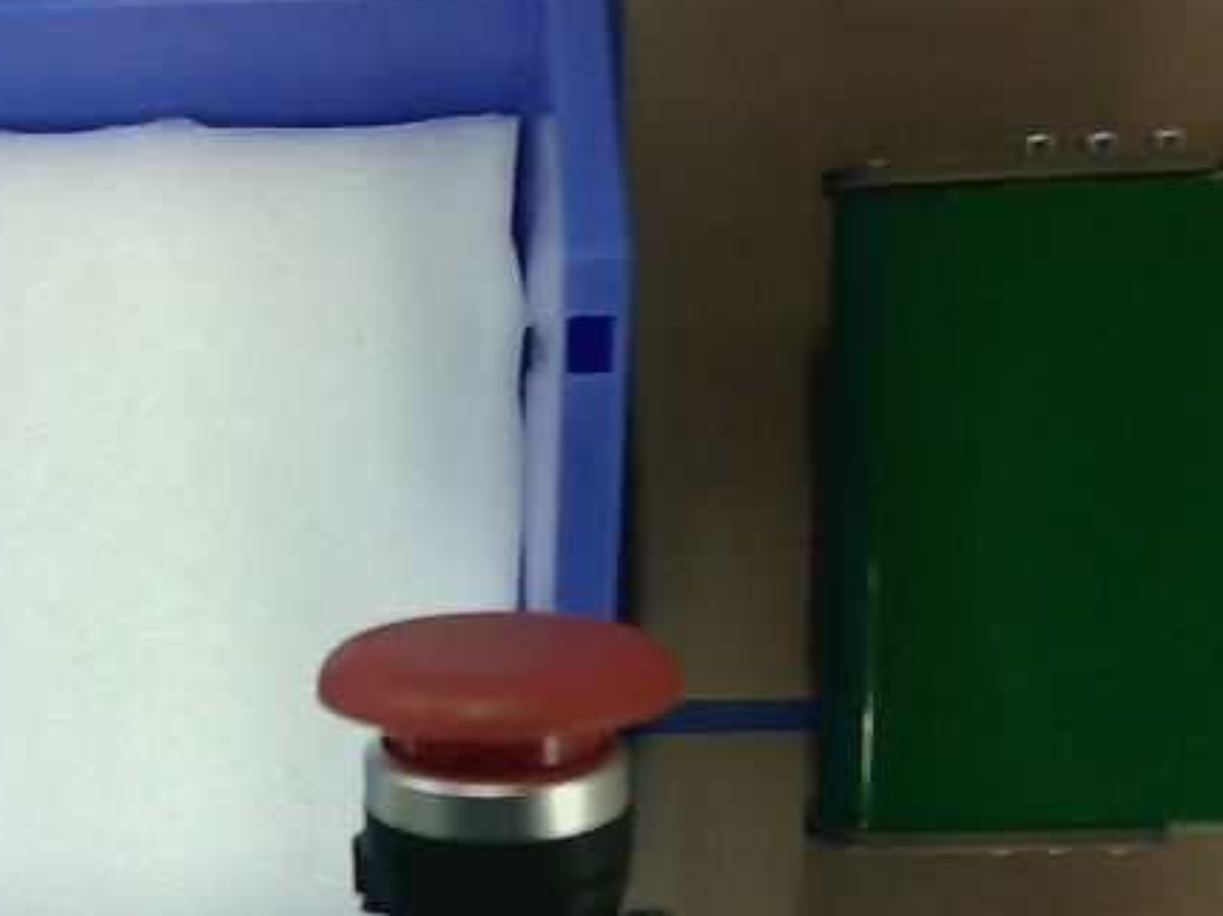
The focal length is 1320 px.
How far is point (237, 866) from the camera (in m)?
0.37
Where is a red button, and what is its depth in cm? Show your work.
Location: (484, 692)
Edge pixels: (322, 696), (675, 696)
Size in the image = 675 - 322 = 353 px
Physical size ≈ 3.8 cm
Depth = focal length × physical size / size in the image = 1320 × 3.8 / 353 = 14.2 cm
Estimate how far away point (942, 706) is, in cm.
31.4
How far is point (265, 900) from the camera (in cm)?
36.8
